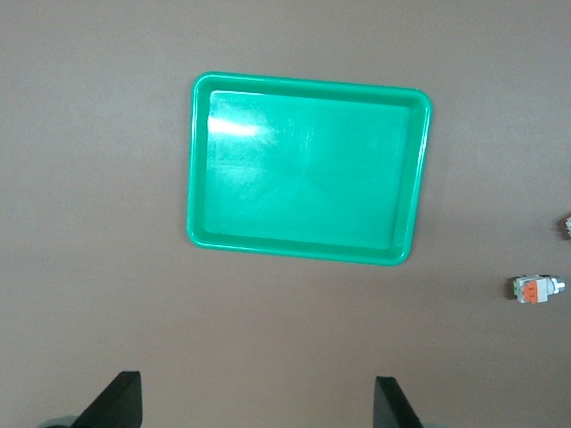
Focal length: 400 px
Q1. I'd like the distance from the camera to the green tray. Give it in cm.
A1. 59.4 centimeters

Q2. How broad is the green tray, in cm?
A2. 33.5 centimeters

